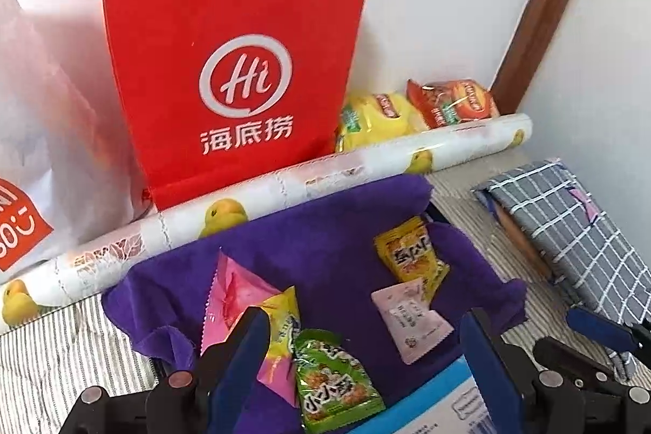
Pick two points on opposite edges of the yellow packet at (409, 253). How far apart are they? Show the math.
Real size ≈ 8.3 cm
Edges: (395, 227), (433, 297)
Apparent size = √((433 − 395)² + (297 − 227)²) = 80 px
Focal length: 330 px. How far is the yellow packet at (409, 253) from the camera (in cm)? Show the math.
Depth = focal length × real size ÷ apparent size = 330 × 8.3 ÷ 80 = 34.2 cm
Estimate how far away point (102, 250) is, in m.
0.230
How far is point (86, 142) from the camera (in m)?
0.211
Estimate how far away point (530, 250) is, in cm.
40.2
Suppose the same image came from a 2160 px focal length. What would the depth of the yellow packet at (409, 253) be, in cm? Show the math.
Depth = focal length × real size ÷ apparent size = 2160 × 8.3 ÷ 80 = 224.1 cm
